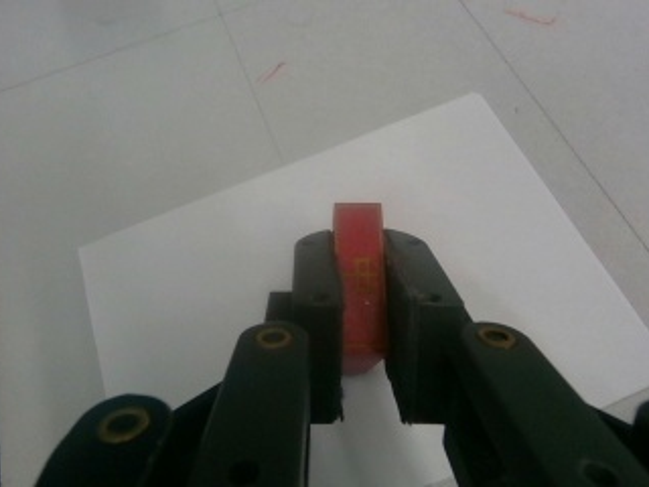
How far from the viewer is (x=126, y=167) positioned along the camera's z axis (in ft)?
0.520

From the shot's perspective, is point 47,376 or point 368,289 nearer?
point 368,289

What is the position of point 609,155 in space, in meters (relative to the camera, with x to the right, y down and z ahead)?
(0.094, -0.029, 0.146)

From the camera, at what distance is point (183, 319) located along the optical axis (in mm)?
135

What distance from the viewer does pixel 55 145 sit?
16.4 centimetres

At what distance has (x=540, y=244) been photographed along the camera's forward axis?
13.6 cm

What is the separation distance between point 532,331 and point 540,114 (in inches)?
3.04

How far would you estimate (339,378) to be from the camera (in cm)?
7.9

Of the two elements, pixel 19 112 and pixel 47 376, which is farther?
pixel 19 112

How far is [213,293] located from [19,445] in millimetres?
69

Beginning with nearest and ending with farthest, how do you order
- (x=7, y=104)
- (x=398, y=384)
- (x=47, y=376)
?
(x=398, y=384)
(x=47, y=376)
(x=7, y=104)

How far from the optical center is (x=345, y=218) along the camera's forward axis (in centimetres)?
10.3

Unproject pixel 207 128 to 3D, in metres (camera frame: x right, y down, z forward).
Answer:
(-0.043, -0.042, 0.162)

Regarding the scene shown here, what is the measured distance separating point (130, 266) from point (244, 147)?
0.186 ft

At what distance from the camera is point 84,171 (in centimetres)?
15.9

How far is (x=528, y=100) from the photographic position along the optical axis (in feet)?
0.514

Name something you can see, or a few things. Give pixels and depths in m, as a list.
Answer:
- paper sheet (467, 201): 0.143 m
